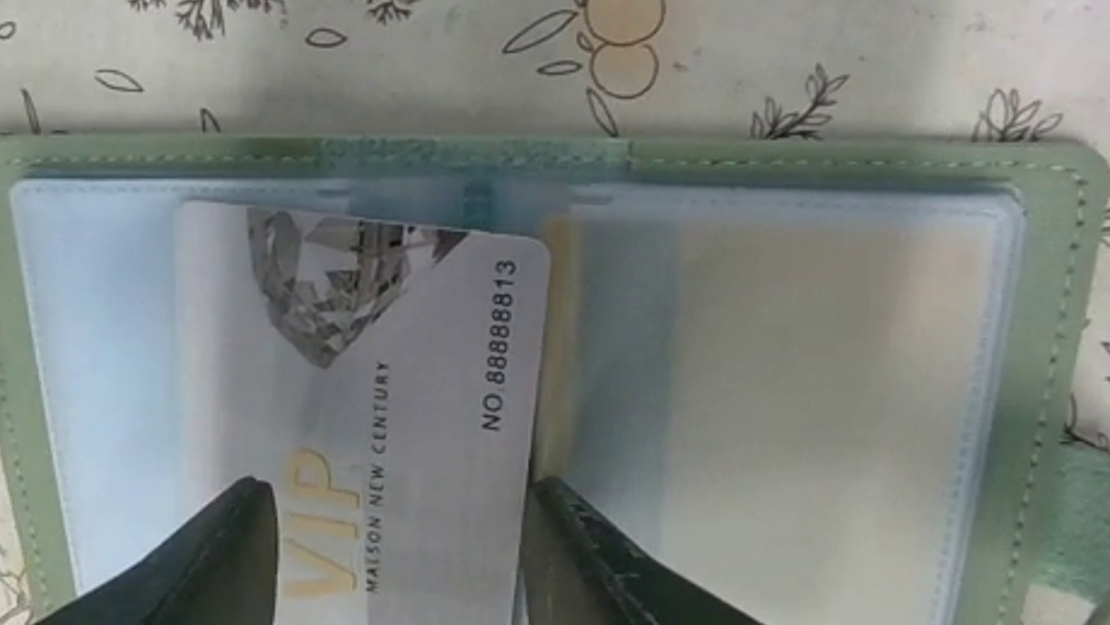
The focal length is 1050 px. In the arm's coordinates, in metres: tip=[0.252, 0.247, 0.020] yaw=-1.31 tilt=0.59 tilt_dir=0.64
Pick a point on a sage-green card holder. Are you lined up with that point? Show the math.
Sage-green card holder: at (816, 295)
Going straight down, the gripper lands at: (408, 482)
Offset right in the picture: about 0.055 m
Offset up in the picture: about 0.029 m
Picture right, in the arm's axes = (cos(yaw), sin(yaw)) = (cos(-1.31), sin(-1.31)) = (0.258, -0.966)
Picture up, in the arm's axes = (-sin(yaw), cos(yaw)) = (0.966, 0.258)
Move = offset right * picture right + offset up * picture up = 0.055 * (0.258, -0.966) + 0.029 * (0.966, 0.258) = (0.042, -0.046) m
Goal = tip + move = (0.252, 0.247) + (0.042, -0.046) = (0.294, 0.201) m
Length of the move = sqrt(0.042^2 + (-0.046)^2) = 0.062 m
Lined up (within 0.02 m)? 0.062 >= 0.02, so no
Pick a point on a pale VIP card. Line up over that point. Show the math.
Pale VIP card: at (360, 324)
Going straight down, the gripper lands at: (408, 482)
Offset right in the picture: about -0.007 m
Offset up in the picture: about 0.025 m
Picture right, in the arm's axes = (cos(yaw), sin(yaw)) = (cos(-1.31), sin(-1.31)) = (0.258, -0.966)
Picture up, in the arm's axes = (-sin(yaw), cos(yaw)) = (0.966, 0.258)
Move = offset right * picture right + offset up * picture up = -0.007 * (0.258, -0.966) + 0.025 * (0.966, 0.258) = (0.022, 0.013) m
Goal = tip + move = (0.252, 0.247) + (0.022, 0.013) = (0.274, 0.260) m
Length of the move = sqrt(0.022^2 + 0.013^2) = 0.026 m
Lined up before moving (within 0.02 m)? 0.026 >= 0.02, so no
